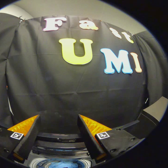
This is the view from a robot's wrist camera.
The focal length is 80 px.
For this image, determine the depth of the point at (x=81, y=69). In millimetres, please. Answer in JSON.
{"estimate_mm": 666}

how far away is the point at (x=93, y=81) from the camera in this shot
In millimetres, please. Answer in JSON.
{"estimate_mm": 692}

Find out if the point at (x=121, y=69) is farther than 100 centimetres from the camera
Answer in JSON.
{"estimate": false}

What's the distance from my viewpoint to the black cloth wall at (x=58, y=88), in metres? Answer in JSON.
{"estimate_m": 0.598}

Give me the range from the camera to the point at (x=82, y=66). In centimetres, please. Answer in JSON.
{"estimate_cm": 66.8}

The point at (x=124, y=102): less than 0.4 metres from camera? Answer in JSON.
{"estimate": false}

